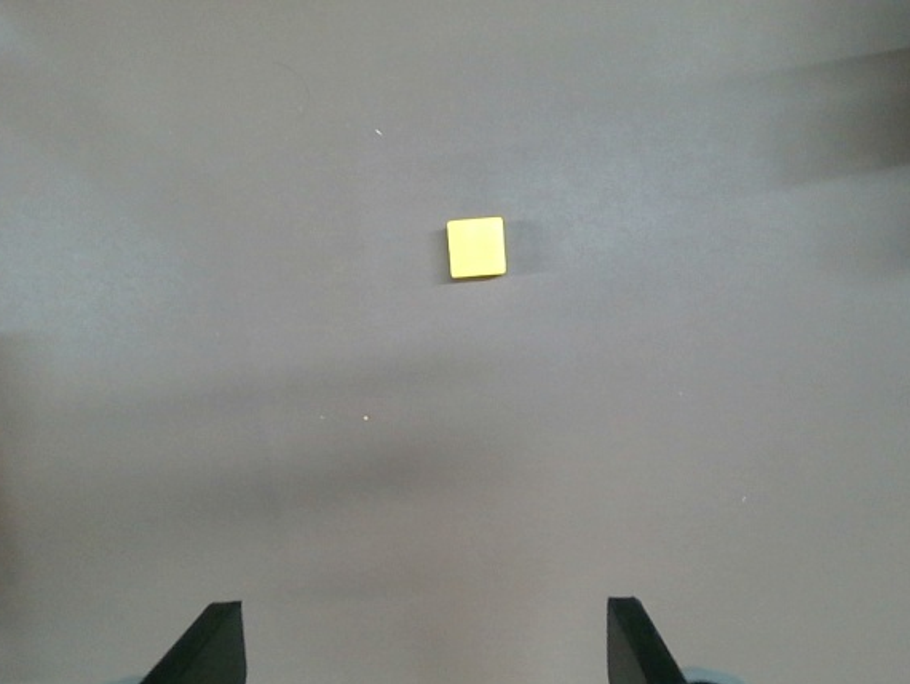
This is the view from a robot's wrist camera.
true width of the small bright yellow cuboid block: 0.049 metres
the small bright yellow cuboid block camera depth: 0.551 metres
